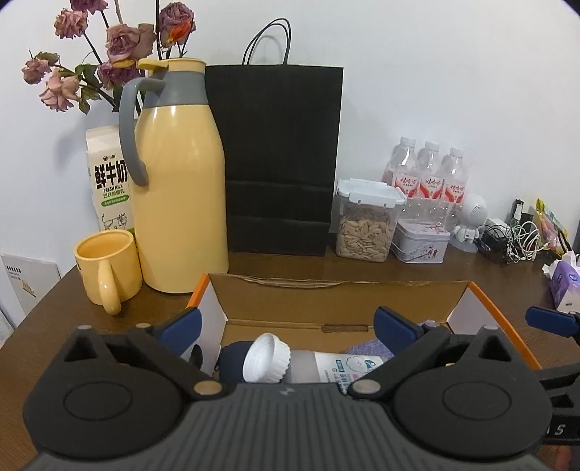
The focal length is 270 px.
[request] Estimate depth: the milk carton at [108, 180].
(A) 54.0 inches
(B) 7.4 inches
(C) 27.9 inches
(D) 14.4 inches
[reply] (D)
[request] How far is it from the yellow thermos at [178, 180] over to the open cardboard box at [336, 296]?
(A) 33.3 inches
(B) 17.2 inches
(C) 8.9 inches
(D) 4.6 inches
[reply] (C)
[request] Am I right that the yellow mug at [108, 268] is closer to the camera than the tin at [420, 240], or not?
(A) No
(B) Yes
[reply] (B)
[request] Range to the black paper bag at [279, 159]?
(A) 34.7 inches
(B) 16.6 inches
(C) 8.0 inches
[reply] (B)
